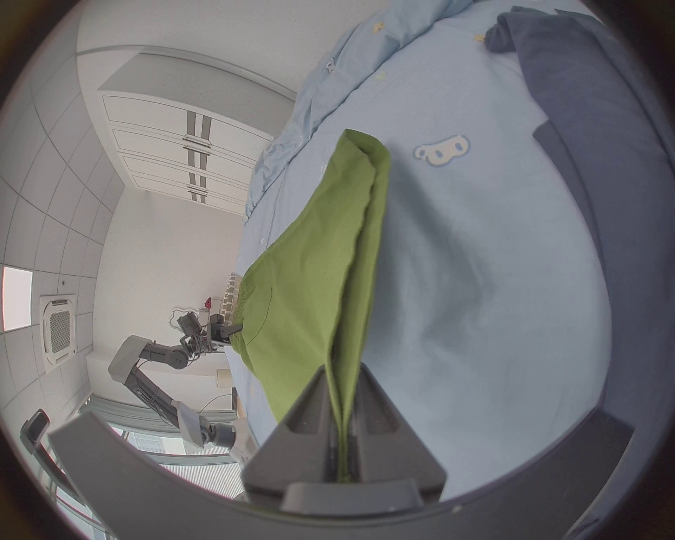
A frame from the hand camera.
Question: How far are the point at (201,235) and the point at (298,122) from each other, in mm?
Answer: About 3132 millimetres

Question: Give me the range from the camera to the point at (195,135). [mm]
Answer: About 940 millimetres

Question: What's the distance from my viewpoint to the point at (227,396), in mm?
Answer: About 3005 millimetres

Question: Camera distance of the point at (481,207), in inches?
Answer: About 4.2 inches

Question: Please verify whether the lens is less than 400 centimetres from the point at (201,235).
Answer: Yes

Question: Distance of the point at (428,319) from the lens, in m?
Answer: About 0.126 metres

